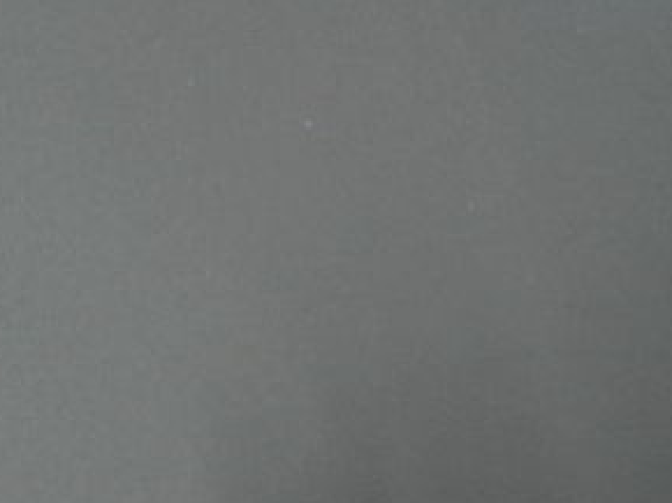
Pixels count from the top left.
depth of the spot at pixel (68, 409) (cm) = 17.8
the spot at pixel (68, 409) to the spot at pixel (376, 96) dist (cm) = 7.4
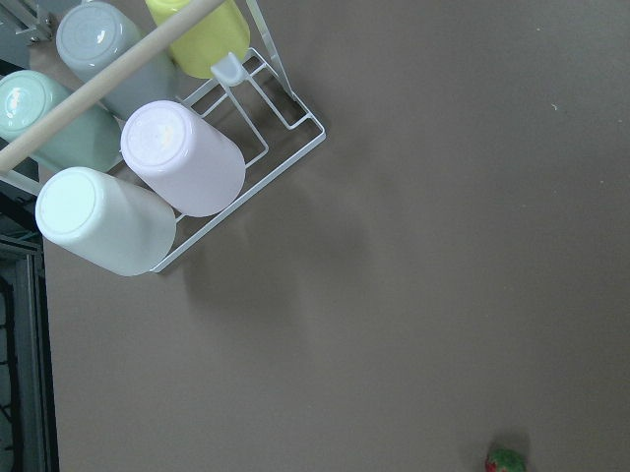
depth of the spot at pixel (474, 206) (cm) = 43.6
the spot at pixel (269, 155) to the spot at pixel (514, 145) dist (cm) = 24.2
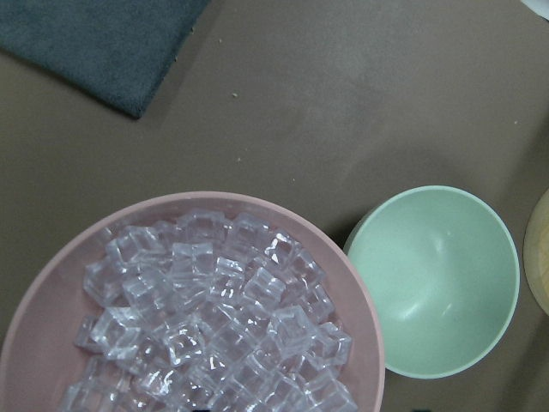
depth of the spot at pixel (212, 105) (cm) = 30.3
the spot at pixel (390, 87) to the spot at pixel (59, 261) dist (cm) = 27.2
